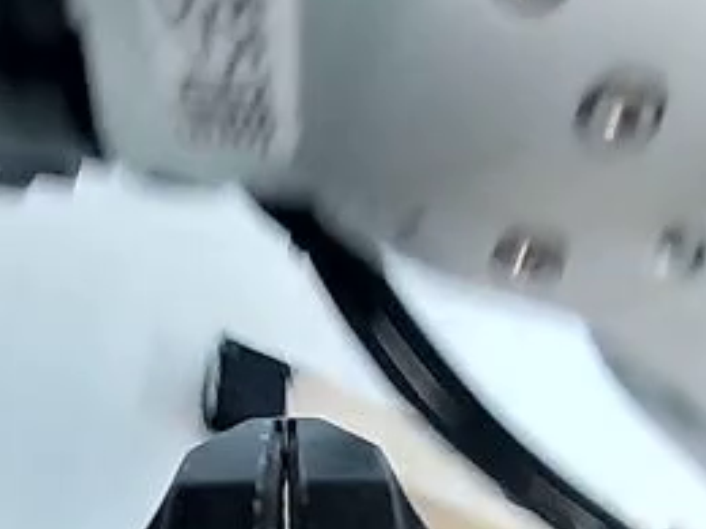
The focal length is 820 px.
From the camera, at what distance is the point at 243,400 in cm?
26.3

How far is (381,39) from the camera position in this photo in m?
0.072

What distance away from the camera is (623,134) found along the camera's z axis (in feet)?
0.249

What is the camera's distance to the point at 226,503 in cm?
7.3

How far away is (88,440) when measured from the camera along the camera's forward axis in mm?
238

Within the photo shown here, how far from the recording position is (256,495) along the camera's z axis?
0.244 feet
